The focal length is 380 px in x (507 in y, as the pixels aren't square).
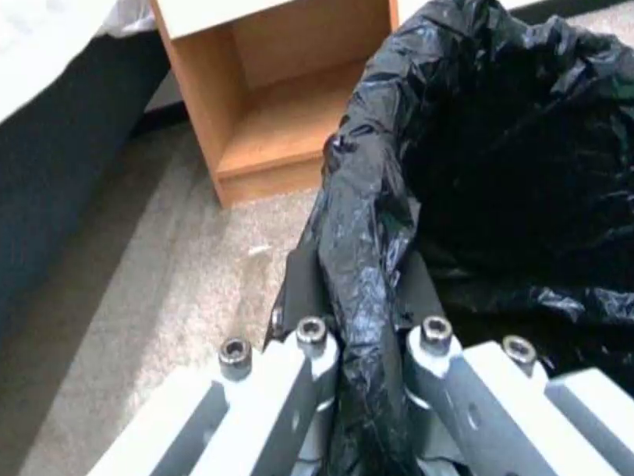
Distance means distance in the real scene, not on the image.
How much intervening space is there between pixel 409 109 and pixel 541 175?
0.097 metres

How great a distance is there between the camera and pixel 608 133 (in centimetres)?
17.9

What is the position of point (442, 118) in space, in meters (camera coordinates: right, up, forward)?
(0.055, 0.040, 0.167)

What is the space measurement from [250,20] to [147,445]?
96.7cm

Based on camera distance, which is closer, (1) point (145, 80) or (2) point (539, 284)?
(2) point (539, 284)

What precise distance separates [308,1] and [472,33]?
827 mm

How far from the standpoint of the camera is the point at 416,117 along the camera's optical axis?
0.148m

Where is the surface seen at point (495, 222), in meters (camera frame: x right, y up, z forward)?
(0.098, 0.006, 0.208)

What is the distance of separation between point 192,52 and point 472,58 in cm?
66.4

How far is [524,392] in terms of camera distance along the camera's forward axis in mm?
68

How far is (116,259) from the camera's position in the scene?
0.791m

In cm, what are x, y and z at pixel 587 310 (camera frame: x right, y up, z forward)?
(14.9, -3.0, 20.7)

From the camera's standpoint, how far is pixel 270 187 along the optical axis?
79.4 cm

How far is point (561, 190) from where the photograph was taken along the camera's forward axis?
0.197 meters

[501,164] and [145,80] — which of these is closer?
[501,164]

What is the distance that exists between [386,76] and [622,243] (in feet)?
0.510

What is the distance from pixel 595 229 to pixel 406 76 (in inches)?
5.39

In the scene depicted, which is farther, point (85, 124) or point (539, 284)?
point (85, 124)

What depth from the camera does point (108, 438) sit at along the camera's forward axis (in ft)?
1.754

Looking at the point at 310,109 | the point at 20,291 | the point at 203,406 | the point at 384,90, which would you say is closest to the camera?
the point at 203,406

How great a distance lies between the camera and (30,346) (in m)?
0.687

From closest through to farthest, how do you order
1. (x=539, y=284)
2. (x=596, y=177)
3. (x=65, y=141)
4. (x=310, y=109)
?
1. (x=596, y=177)
2. (x=539, y=284)
3. (x=65, y=141)
4. (x=310, y=109)

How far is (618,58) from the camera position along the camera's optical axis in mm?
165
